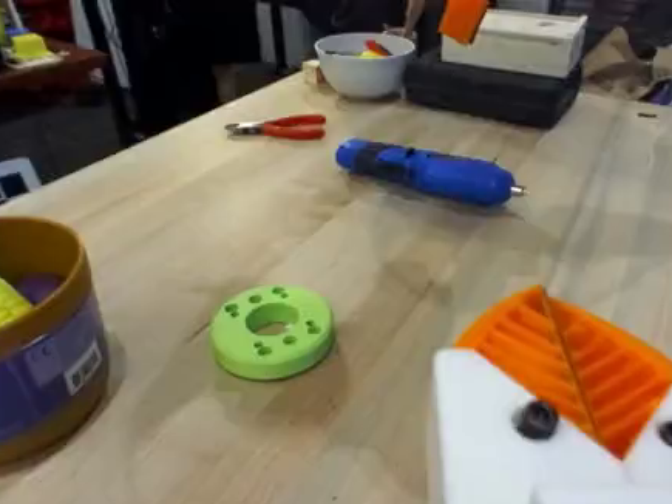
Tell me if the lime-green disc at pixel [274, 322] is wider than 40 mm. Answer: yes
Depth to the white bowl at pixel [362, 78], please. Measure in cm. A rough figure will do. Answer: about 83 cm
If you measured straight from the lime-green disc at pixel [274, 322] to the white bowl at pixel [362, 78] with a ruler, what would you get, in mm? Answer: about 517 mm
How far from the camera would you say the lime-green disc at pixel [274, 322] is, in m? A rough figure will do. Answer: about 0.43 m
